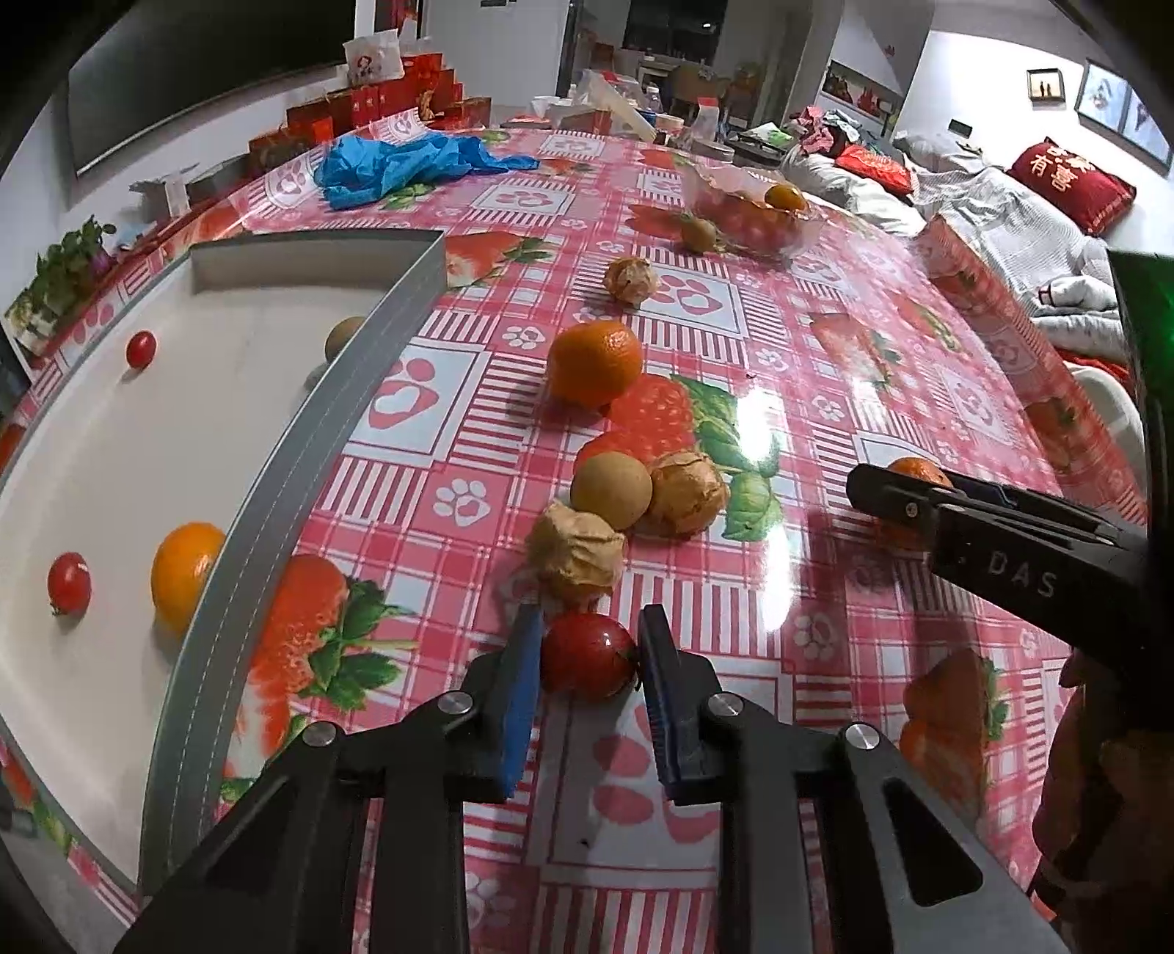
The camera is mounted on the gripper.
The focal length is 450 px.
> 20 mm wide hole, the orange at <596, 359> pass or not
no
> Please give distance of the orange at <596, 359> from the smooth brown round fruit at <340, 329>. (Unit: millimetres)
about 108 mm
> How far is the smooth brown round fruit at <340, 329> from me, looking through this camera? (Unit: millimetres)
about 157 mm
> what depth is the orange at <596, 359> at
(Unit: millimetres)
about 158 mm
